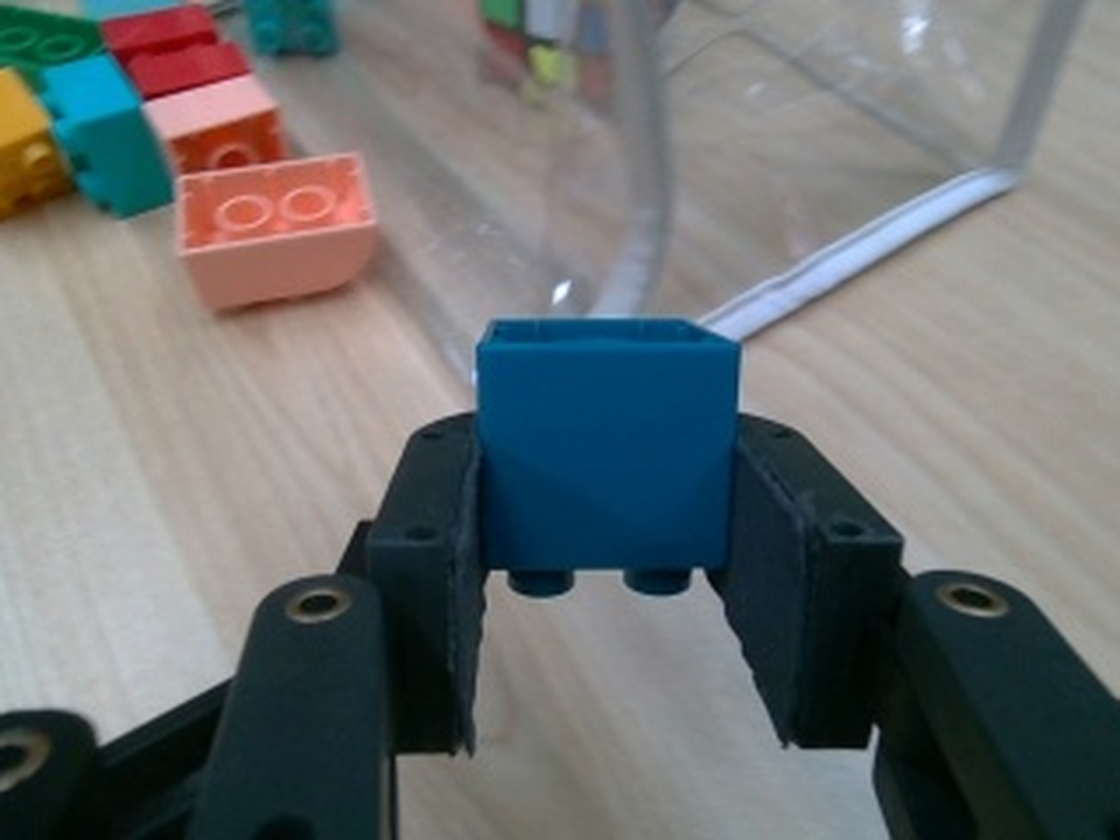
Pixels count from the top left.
From the teal toy brick at (103, 131) to the blue brick at (607, 393): what is the 3D move in camera-relative left/right, up/down and forward/back? -> 0.125 m to the right; 0.075 m down; 0.117 m back
Is the teal toy brick at (103, 131) too wide for the jaws at an opening of 0.01 m? -> yes
